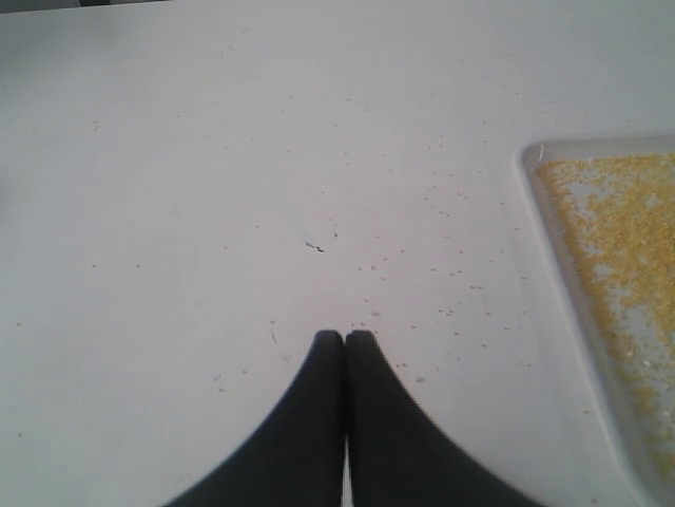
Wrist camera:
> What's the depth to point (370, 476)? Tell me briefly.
The distance between the lens and point (370, 476) is 65 millimetres.
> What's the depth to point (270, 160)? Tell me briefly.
The distance between the lens and point (270, 160) is 400 millimetres.
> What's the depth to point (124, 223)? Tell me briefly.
The distance between the lens and point (124, 223) is 357 millimetres.
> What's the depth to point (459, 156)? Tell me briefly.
The distance between the lens and point (459, 156) is 385 millimetres.
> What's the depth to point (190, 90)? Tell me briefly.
The distance between the lens and point (190, 90) is 494 millimetres.
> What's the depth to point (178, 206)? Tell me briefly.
The distance between the lens and point (178, 206) is 366 millimetres.
